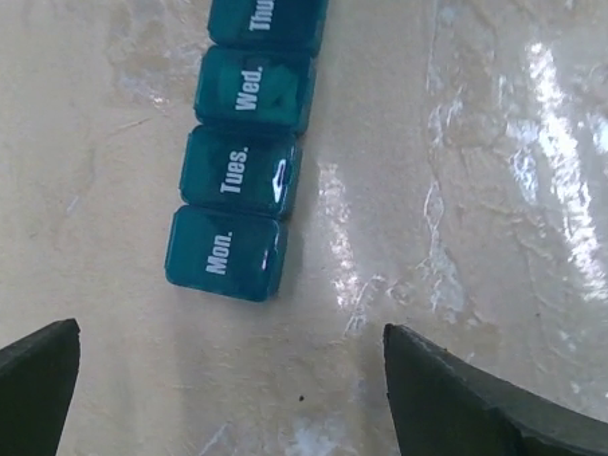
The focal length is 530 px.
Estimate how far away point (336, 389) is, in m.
0.187
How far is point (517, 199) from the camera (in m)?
0.173
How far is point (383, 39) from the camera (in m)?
0.188
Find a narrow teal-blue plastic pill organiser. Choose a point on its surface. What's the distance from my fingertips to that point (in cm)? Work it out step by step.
Where the fingertips would meet: at (230, 340), depth: about 14.8 cm
Narrow teal-blue plastic pill organiser: at (270, 0), depth: about 17.7 cm
Ahead = object depth - fingertip depth = 17.7 - 14.8 = 2.9 cm
Right of the fingertips: about 1.2 cm
Down from the fingertips: about -11.0 cm
Straight-line distance = sqrt(ahead^2 + right^2 + down^2) = sqrt(2.9^2 + 1.2^2 + (-11.0)^2) = 11.4 cm
